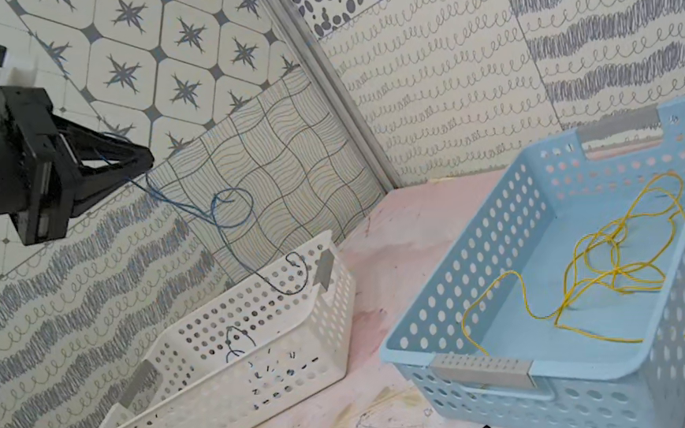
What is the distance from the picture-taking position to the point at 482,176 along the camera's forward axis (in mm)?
767

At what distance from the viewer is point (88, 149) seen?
18.63 inches

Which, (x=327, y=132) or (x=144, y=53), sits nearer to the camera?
(x=144, y=53)

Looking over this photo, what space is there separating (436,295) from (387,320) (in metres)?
0.180

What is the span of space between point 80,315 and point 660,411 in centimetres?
70.8

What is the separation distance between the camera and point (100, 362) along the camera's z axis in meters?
0.757

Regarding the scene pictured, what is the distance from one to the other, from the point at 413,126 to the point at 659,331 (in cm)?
67.3

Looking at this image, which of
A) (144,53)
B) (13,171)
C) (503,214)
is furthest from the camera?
(144,53)

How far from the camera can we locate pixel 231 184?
0.875m

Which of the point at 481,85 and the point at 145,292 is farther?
the point at 145,292

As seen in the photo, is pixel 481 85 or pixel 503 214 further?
pixel 481 85

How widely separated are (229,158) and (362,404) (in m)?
0.485

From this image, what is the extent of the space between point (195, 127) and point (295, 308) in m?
0.298

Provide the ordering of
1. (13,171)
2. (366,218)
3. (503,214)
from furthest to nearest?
(366,218) → (503,214) → (13,171)

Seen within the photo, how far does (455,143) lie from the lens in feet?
2.780

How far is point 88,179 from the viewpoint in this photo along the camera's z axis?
44.3cm

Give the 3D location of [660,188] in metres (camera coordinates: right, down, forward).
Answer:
(0.301, -0.023, 0.459)

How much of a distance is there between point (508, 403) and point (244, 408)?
1.113 ft

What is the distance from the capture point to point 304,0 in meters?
0.908

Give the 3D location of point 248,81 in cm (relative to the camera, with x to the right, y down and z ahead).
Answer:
(-13.7, -19.0, 91.0)

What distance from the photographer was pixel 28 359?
71.8 cm

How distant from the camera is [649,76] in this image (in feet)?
1.859

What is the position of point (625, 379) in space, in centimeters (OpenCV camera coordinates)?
(14.6, 7.9, 24.5)
